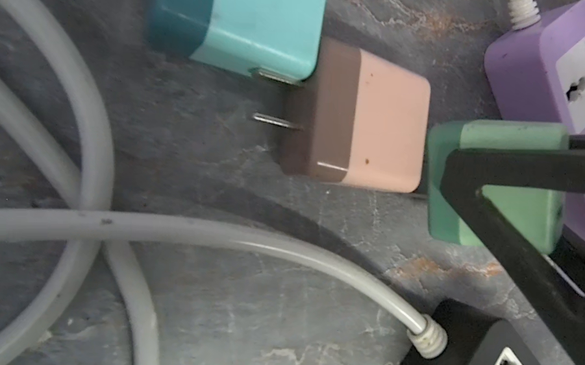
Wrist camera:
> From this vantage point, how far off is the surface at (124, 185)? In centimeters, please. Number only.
14.2
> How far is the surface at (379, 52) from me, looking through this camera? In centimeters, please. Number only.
17.4
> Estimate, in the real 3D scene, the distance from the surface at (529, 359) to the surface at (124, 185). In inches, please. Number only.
6.6
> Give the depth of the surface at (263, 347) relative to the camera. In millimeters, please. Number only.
157
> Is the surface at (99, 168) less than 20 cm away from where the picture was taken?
yes
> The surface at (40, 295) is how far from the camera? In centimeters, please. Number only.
12.6
